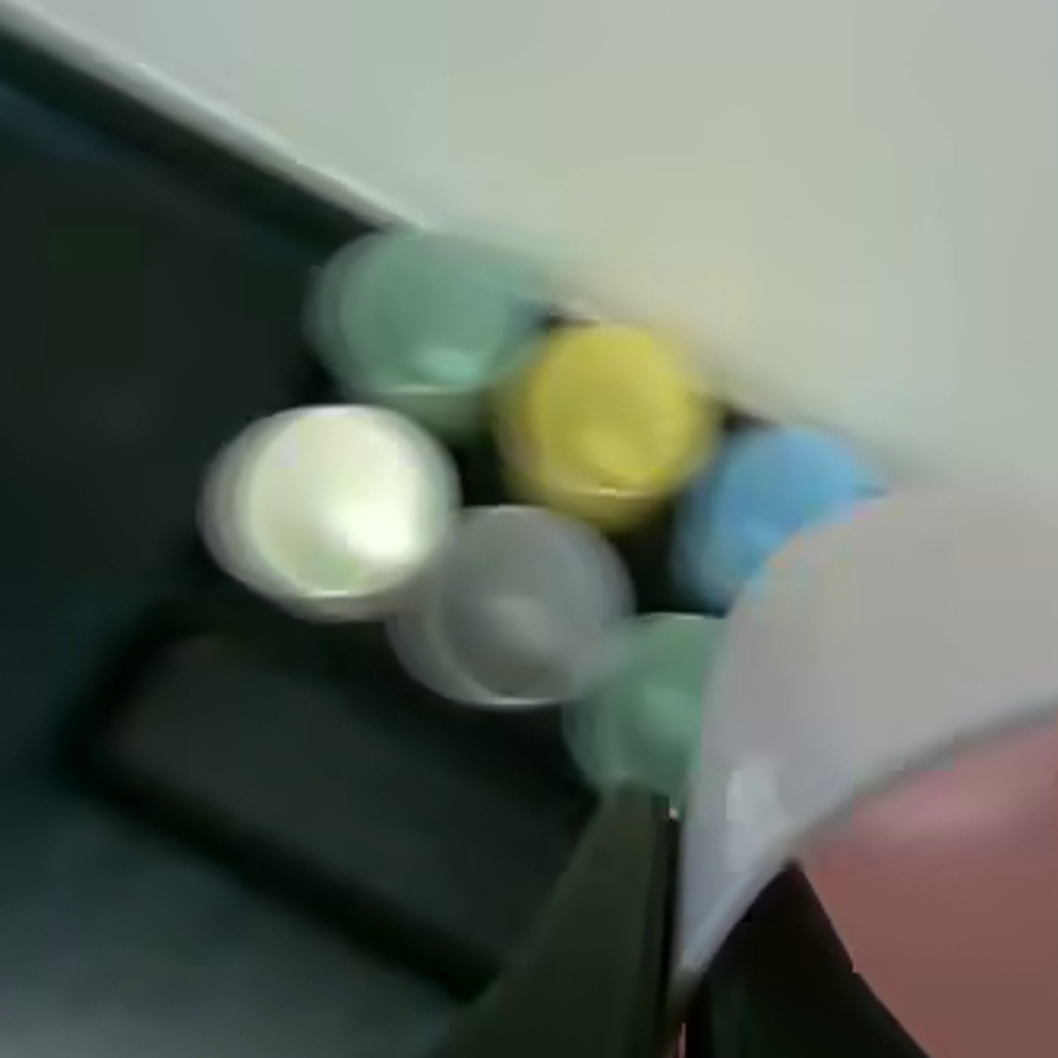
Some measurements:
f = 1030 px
width of the yellow cup in scene: 78 mm
